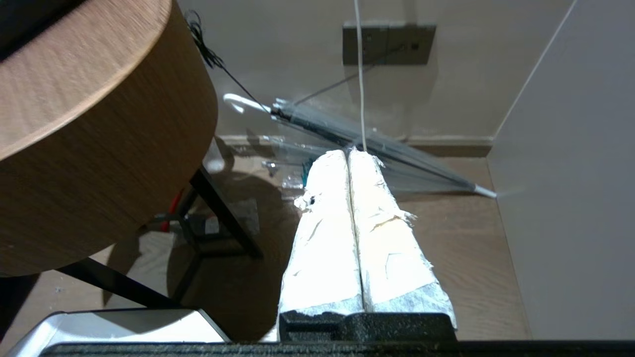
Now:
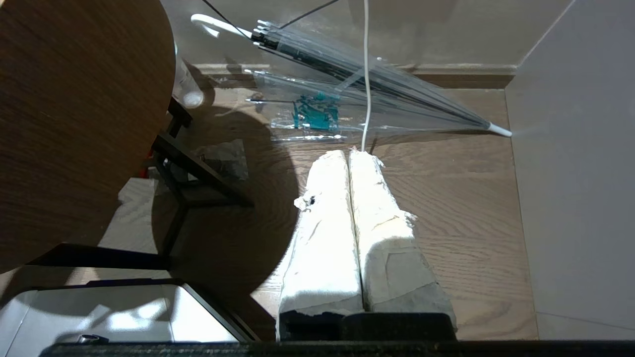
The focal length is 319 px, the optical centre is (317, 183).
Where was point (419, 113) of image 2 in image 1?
[411, 175]
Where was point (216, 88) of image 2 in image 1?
[236, 156]
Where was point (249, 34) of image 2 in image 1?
[269, 110]
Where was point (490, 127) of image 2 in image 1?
[476, 188]
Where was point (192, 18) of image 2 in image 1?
[225, 97]
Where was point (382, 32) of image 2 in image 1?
[376, 110]
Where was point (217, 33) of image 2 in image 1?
[242, 110]
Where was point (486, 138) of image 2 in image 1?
[473, 199]
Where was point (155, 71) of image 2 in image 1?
[207, 119]
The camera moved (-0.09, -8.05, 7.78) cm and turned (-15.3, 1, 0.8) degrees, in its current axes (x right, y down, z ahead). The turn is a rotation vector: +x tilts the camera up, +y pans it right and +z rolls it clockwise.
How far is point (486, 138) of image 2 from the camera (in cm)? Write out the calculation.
Same point in image 1: (473, 199)
Lens distortion: small
With the camera's turn undone = (473, 199) rotated by (15.3, -1, -0.8) degrees = (469, 111)
Parallax in y = 111 - 138 = -27 px
Pixels from centre = 111 - 183 = -72 px
Depth = (focal length * move down - pixels from centre * move ahead) / parallax = (319 * (-8.05) - (-72) * 7.78) / (-27) = (-2567.95 - (-560.16)) / (-27) = -2007.79 / (-27) = 74.4 cm
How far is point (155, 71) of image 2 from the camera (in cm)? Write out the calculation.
Same point in image 1: (207, 119)
Lens distortion: small
With the camera's turn undone = (207, 119) rotated by (15.3, -1, -0.8) degrees = (188, 24)
Parallax in y = 24 - 71 = -47 px
Pixels from centre = 24 - 183 = -159 px
Depth = (focal length * move down - pixels from centre * move ahead) / parallax = (319 * (-8.05) - (-159) * 7.78) / (-47) = (-2567.95 - (-1237.02)) / (-47) = -1330.93 / (-47) = 28.3 cm
